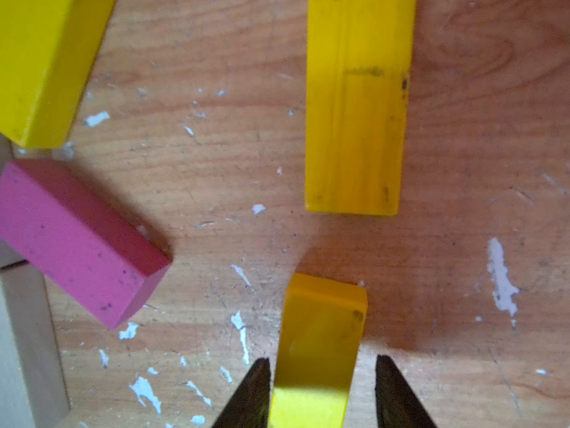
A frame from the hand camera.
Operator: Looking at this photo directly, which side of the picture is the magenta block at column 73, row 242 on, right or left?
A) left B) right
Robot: A
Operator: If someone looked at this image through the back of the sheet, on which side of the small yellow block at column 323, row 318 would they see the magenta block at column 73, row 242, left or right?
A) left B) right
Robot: B
